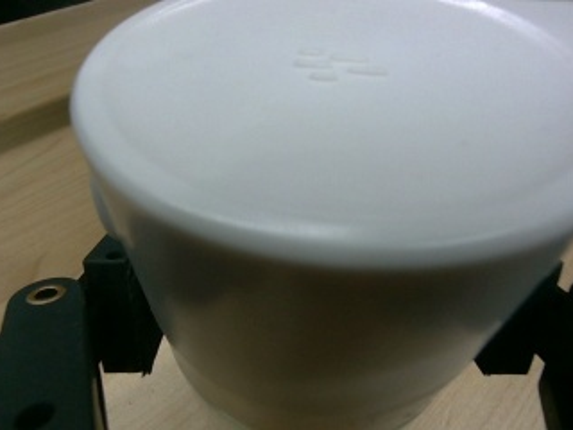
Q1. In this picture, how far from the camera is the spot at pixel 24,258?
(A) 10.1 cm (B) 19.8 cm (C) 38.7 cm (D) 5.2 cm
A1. (B)

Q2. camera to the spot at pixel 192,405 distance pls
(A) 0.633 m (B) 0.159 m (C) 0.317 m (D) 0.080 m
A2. (B)

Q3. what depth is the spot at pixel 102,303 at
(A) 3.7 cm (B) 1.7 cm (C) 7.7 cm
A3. (C)

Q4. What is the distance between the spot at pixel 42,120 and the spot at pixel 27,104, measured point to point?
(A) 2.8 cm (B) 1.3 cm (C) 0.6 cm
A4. (A)

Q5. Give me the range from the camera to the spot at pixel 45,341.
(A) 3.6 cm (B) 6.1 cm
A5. (B)

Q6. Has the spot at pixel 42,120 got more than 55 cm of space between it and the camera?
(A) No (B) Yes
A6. (A)

